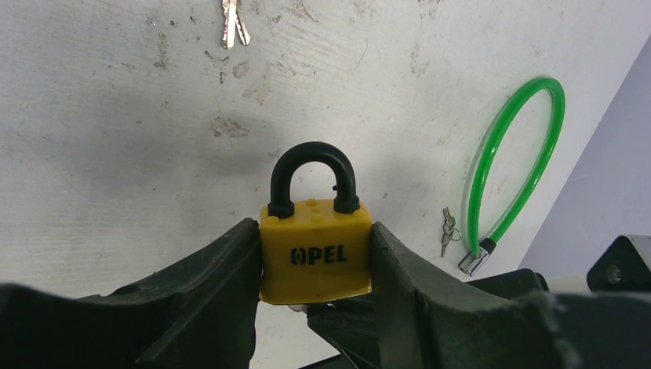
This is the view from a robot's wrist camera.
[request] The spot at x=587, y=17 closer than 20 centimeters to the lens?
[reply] No.
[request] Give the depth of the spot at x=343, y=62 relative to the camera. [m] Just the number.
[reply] 0.215
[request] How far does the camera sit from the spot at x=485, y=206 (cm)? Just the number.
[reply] 43.7
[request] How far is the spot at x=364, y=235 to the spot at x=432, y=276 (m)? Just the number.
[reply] 0.048
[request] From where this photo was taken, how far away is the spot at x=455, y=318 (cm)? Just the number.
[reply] 4.3
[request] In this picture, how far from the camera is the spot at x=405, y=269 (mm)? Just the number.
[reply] 89
